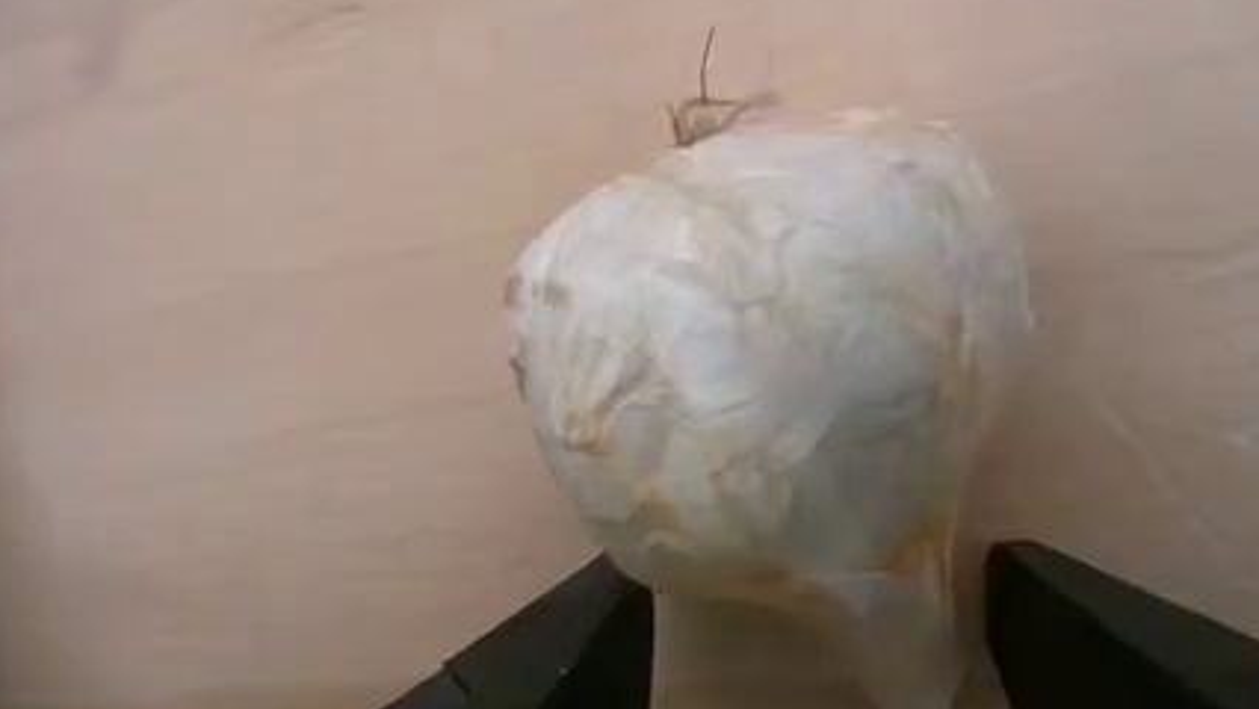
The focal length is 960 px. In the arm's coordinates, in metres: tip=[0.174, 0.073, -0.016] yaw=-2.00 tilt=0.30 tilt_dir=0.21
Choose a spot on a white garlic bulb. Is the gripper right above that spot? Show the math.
White garlic bulb: at (766, 391)
Going straight down, the gripper lands at: (817, 593)
Offset right in the image ≈ 0.000 m
Offset up in the image ≈ 0.025 m
Image right, in the arm's axes = (cos(yaw), sin(yaw)) = (cos(-2.00), sin(-2.00)) = (-0.416, -0.909)
Image up, in the arm's axes = (-sin(yaw), cos(yaw)) = (0.909, -0.416)
Move = offset right * image right + offset up * image up = 0.000 * (-0.416, -0.909) + 0.025 * (0.909, -0.416) = (0.023, -0.010) m
Goal = tip + move = (0.174, 0.073) + (0.023, -0.010) = (0.197, 0.063) m
Distance to move = sqrt(0.023^2 + (-0.010)^2) = 0.025 m
Lined up (within 0.02 m)? 0.025 >= 0.02, so no
